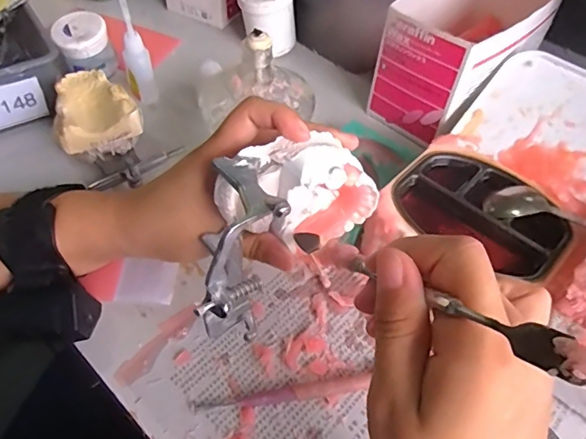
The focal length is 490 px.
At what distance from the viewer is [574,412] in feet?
1.01

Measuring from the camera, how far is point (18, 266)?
0.30 metres

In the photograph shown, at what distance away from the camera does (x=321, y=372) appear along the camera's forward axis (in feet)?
1.03

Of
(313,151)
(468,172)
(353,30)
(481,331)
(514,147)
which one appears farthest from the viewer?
(353,30)

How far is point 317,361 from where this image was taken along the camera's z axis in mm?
318

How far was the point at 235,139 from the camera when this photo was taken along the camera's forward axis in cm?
28.0

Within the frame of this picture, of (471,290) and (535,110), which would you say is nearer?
(471,290)

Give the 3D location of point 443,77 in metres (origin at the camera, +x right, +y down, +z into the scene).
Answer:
(0.120, -0.113, 0.402)

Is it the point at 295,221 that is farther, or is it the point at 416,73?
the point at 416,73

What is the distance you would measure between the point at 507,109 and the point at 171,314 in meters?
0.31

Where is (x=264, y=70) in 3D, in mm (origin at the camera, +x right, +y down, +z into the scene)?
(-23, -116, 385)

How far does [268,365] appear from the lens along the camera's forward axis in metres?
0.32

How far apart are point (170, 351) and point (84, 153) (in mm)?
185

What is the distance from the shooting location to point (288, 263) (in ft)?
0.96

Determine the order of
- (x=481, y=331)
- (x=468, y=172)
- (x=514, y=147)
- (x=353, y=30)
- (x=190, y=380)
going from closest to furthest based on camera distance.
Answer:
(x=481, y=331) → (x=190, y=380) → (x=468, y=172) → (x=514, y=147) → (x=353, y=30)

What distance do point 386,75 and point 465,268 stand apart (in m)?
0.31

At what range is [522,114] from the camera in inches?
16.12

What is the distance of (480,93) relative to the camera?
0.42 meters

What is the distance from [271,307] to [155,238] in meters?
0.10

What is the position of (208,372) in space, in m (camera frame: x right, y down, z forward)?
(-0.054, 0.099, 0.311)

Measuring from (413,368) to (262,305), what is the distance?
0.612ft

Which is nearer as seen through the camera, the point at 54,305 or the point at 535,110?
the point at 54,305

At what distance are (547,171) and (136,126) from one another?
32.6cm
